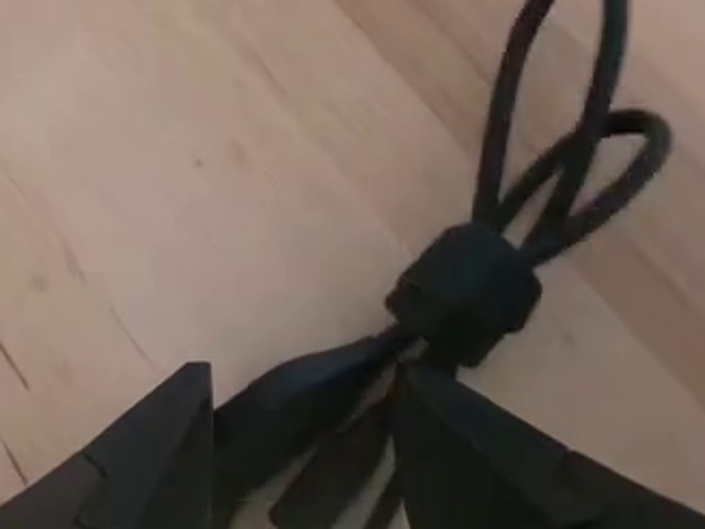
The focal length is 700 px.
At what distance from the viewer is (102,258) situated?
124 mm

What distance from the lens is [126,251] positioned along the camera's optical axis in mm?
124

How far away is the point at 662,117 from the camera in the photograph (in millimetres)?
126

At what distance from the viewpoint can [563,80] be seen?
127mm

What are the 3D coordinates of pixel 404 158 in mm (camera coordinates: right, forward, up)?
(8, 125, 18)

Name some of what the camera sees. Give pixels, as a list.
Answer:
- black USB cable [464, 290]

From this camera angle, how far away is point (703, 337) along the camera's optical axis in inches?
4.75

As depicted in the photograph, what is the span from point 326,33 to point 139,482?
91 mm

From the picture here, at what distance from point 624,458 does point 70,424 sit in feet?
0.306

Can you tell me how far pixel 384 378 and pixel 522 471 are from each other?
4.6 cm

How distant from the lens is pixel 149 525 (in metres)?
0.058

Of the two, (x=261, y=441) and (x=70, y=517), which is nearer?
(x=70, y=517)

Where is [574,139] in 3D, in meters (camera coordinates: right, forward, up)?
(0.036, 0.123, 0.021)

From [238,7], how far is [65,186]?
4.7 cm

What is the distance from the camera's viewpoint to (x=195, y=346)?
12.1cm

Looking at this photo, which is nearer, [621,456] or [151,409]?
[151,409]

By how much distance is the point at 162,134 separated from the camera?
12.7 centimetres
